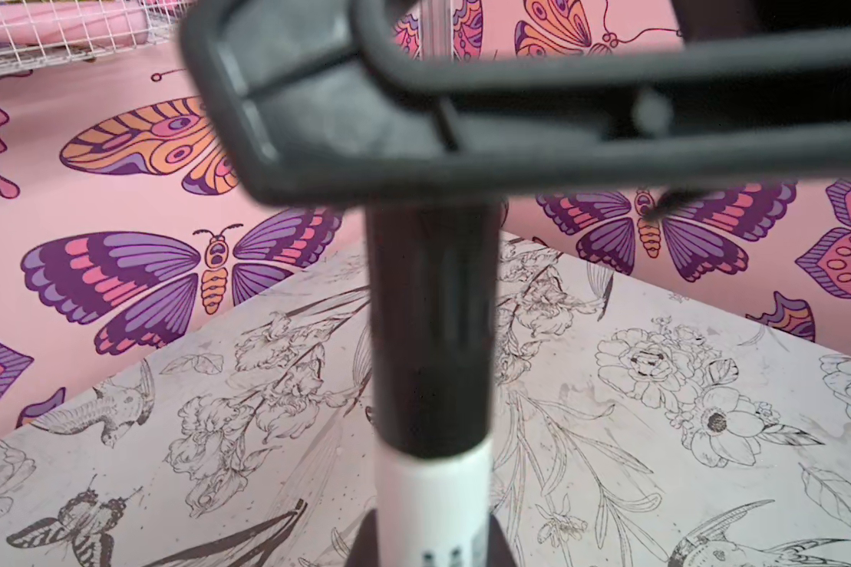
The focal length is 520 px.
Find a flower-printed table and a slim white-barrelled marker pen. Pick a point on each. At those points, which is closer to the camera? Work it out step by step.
Flower-printed table: pixel (758, 516), depth ≈ 39.2 cm
Slim white-barrelled marker pen: pixel (432, 516), depth ≈ 5.7 cm
Compare the depths: 5.7 < 39.2
Closer: slim white-barrelled marker pen
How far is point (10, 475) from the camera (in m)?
0.45
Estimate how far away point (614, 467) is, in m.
0.43
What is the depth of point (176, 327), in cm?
61.0
